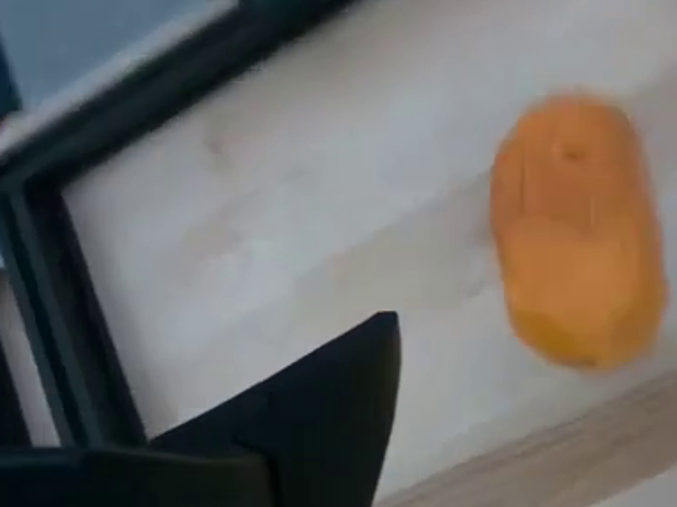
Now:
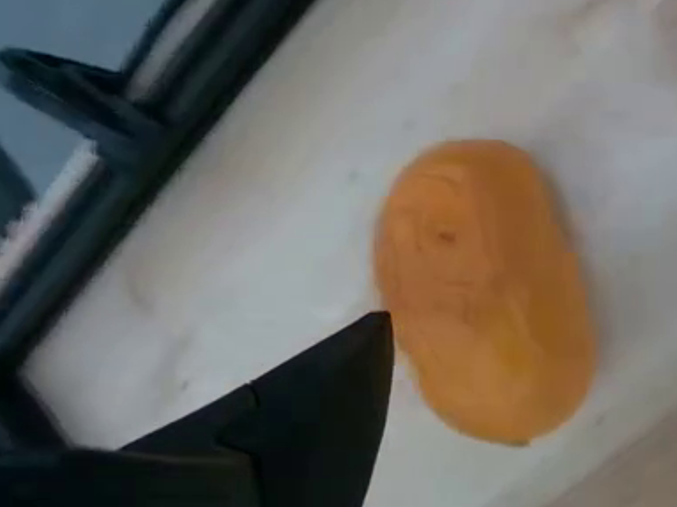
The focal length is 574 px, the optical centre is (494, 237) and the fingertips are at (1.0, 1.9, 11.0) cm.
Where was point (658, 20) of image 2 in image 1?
out of view
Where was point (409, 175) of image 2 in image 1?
[546, 106]
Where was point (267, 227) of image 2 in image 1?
[369, 111]
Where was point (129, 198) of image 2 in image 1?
[246, 49]
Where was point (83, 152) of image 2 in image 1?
out of view
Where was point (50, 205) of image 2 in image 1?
[163, 38]
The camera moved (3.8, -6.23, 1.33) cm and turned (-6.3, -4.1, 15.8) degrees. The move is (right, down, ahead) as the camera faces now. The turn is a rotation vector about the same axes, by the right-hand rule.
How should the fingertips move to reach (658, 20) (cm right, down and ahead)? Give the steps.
Match in image 1: out of view, so can't triangulate
Depth by eye ≈ 18.4 cm
Right of the camera = (x − centre x) × depth / focal length = (658 − 494) × 18.4 / 574 = 5.3 cm
Down from the camera = (y − centre y) × depth / focal length = (20 − 237) × 18.4 / 574 = -7.0 cm
Offset = (right, down, depth) − fingertips = (5.3, -7.0, 18.4) − (1.0, 1.9, 11.0) = (4.3, -8.9, 7.4) cm
Between the fingers? no
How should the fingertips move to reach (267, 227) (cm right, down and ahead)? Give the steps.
Match in image 1: (369, 111)
Lens distortion: small
Corrected for the turn = (369, 111) rotated by (6.3, 4.1, -15.8) degrees = (370, 80)
Disparity in y = 80 − 227 = -147 px
Pixels from centre = 80 − 237 = -157 px
Depth = (focal length × move down − pixels from centre × move ahead) / disparity = (574 × (-6.23) − (-157) × 1.33) / (-147) = (-3576.02 − (-208.81)) / (-147) = -3367.21 / (-147) = 22.9 cm
Right of the camera = (x − centre x) × depth / focal length = (267 − 494) × 22.9 / 574 = -9.1 cm
Down from the camera = (y − centre y) × depth / focal length = (227 − 237) × 22.9 / 574 = -0.4 cm
Offset = (right, down, depth) − fingertips = (-9.1, -0.4, 22.9) − (1.0, 1.9, 11.0) = (-10.1, -2.3, 11.9) cm
Between the fingers? no
